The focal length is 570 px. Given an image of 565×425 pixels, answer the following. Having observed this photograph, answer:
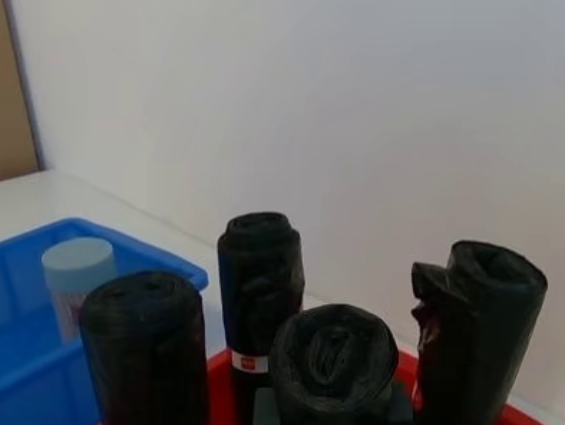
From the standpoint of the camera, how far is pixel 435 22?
1.165 feet

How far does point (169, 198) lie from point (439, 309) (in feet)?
1.485

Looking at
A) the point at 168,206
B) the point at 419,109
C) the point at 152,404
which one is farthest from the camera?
the point at 168,206

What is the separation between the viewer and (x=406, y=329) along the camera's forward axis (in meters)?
0.449

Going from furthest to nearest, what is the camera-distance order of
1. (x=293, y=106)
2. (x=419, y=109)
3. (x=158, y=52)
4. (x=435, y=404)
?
(x=158, y=52)
(x=293, y=106)
(x=419, y=109)
(x=435, y=404)

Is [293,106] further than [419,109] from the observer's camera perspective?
Yes

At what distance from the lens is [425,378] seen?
25.2 cm

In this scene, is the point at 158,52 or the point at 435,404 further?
the point at 158,52

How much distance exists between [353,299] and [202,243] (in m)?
0.206

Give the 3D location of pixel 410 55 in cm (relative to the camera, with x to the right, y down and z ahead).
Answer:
(8.6, -10.5, 37.4)

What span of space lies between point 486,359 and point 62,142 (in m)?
0.706

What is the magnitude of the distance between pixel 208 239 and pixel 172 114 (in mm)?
135

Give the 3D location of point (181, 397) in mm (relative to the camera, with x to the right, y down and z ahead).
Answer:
(-39, 72, 222)

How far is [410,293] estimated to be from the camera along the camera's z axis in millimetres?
433

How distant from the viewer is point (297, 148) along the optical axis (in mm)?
475

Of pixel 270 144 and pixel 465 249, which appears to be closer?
pixel 465 249

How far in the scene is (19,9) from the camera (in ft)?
2.487

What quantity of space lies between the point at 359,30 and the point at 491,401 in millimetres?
267

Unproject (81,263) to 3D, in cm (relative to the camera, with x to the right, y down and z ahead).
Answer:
(-14.2, 3.6, 41.0)

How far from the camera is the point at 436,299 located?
0.239m

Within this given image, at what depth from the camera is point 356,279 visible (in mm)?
471

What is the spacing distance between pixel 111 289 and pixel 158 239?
425mm

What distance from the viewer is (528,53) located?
31.9cm
